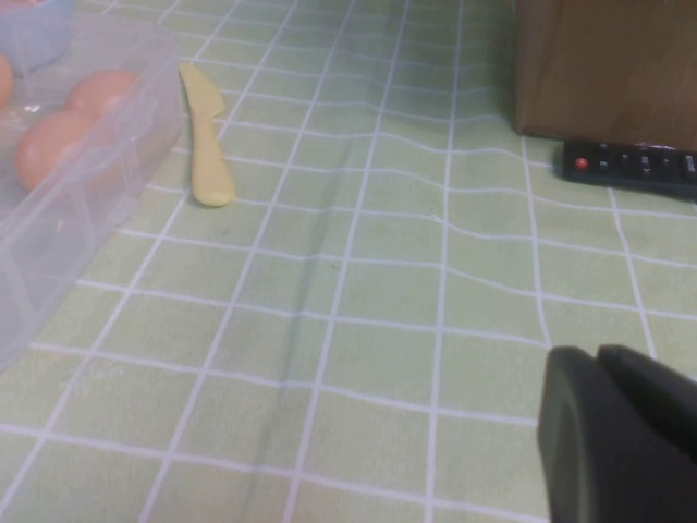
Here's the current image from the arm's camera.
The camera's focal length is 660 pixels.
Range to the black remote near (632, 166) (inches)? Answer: About 15.3 in
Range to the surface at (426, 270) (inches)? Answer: About 12.8 in
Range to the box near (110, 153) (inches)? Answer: About 12.1 in
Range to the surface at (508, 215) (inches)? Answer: About 14.3 in
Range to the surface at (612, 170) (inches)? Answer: About 15.2 in
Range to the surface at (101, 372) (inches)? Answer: About 10.7 in
